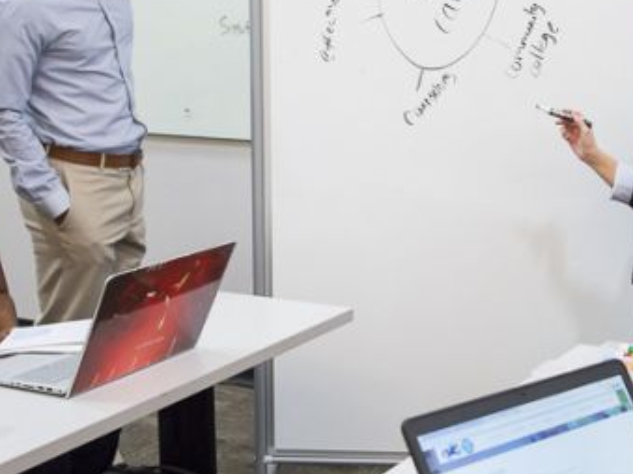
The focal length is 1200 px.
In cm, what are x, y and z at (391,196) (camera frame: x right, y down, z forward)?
(19, -10, 305)

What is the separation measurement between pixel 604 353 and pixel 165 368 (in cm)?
81

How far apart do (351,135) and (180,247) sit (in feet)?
4.56

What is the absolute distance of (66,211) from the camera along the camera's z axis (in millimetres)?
3188

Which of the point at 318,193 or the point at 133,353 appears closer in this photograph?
the point at 133,353

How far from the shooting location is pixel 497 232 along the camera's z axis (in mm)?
3003

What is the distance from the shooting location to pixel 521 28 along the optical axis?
2.91 metres

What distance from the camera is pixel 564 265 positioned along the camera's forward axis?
2.97 m

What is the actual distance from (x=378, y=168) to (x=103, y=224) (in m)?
0.78

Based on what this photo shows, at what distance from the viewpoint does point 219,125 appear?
4084 millimetres

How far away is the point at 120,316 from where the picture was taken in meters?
1.99

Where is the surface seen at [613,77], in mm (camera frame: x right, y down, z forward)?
(731, -392, 2889)

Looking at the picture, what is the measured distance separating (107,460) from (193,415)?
23cm

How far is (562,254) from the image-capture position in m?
2.97

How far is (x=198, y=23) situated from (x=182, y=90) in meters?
0.24

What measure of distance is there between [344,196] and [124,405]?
1.22 meters

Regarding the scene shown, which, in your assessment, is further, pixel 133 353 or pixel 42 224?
pixel 42 224

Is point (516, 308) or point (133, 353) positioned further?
point (516, 308)

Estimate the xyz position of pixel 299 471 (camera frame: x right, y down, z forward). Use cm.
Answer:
(-4, 66, 339)

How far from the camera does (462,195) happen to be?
301cm

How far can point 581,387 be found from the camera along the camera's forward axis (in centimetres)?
135
